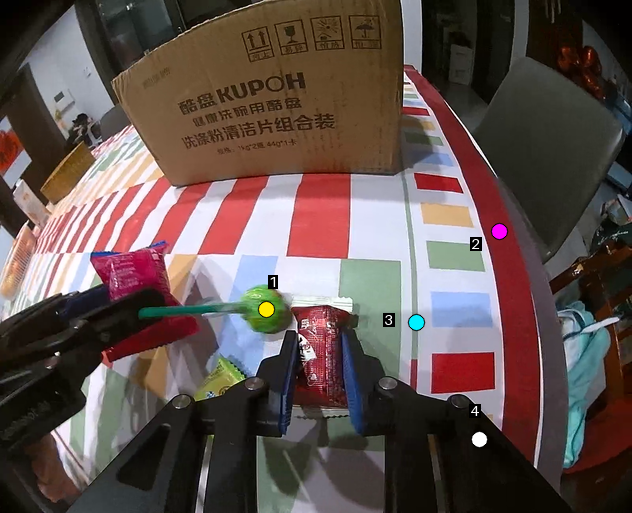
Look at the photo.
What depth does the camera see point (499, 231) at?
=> ~14.4cm
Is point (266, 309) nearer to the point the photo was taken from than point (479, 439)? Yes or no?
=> no
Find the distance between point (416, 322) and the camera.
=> ~12.6cm
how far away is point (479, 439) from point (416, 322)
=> ~8.0cm
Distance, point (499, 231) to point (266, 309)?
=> ~17.1cm
